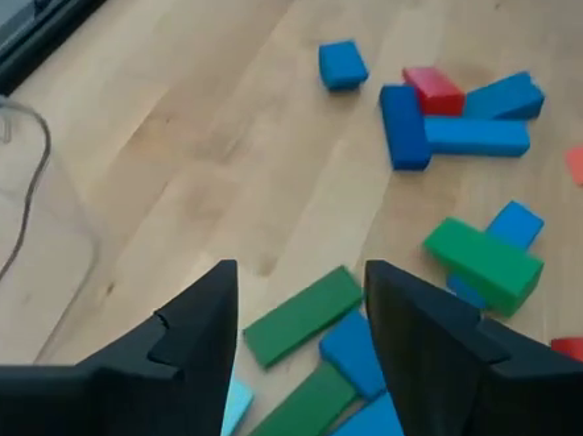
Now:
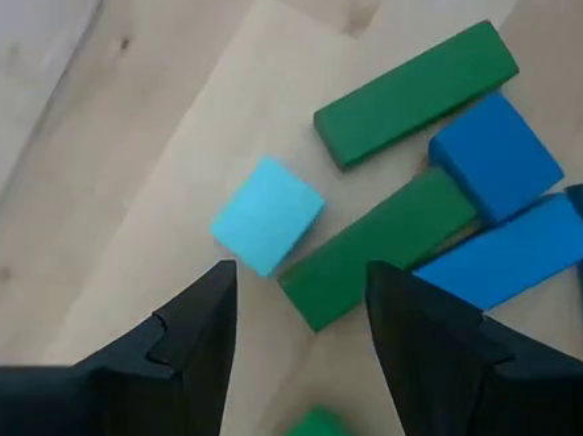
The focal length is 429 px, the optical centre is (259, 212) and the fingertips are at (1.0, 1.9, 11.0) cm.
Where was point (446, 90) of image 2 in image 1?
[324, 310]
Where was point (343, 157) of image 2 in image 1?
[265, 359]
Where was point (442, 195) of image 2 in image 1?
[332, 381]
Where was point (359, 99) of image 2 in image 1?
[271, 318]
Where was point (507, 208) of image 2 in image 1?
[374, 388]
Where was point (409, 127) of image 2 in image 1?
[304, 335]
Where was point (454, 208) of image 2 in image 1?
[341, 390]
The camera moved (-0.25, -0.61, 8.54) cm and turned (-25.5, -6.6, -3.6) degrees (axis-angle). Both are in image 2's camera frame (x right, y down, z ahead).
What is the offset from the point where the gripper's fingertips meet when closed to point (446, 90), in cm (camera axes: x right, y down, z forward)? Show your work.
Match in image 1: (324, 310)
Lens distortion: small
Without the rotation = (324, 310) rotated by (25.5, 6.6, 3.6) degrees = (376, 121)
Shift in x = 376 - 446 = -70 px
Pixels from centre = 376 - 259 = 117 px
Depth = (focal length * move right - pixels from centre * move ahead) / shift = (429 * (-0.25) - 117 * 8.54) / (-70) = (-107.25 - 999.18) / (-70) = -1106.43 / (-70) = 15.8 cm
Right of the camera = (x - centre x) * depth / focal length = (446 - 259) * 15.8 / 429 = 6.9 cm
Down from the camera = (y - centre y) * depth / focal length = (90 - 212) * 15.8 / 429 = -4.5 cm
Offset = (right, down, depth) - fingertips = (6.9, -4.5, 15.8) - (1.0, 1.9, 11.0) = (5.9, -6.4, 4.8) cm
If I closed now, would that point be between the fingertips? no
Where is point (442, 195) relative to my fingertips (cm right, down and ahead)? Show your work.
Match in image 1: (332, 381)
Lens distortion: small
Without the rotation = (332, 381) rotated by (25.5, 6.6, 3.6) degrees = (373, 189)
Shift in x = 373 - 442 = -69 px
Pixels from centre = 373 - 259 = 114 px
Depth = (focal length * move right - pixels from centre * move ahead) / shift = (429 * (-0.25) - 114 * 8.54) / (-69) = (-107.25 - 973.56) / (-69) = -1080.81 / (-69) = 15.7 cm
Right of the camera = (x - centre x) * depth / focal length = (442 - 259) * 15.7 / 429 = 6.7 cm
Down from the camera = (y - centre y) * depth / focal length = (195 - 212) * 15.7 / 429 = -0.6 cm
Offset = (right, down, depth) - fingertips = (6.7, -0.6, 15.7) - (1.0, 1.9, 11.0) = (5.7, -2.5, 4.7) cm
If I closed now, would that point be between the fingertips? no
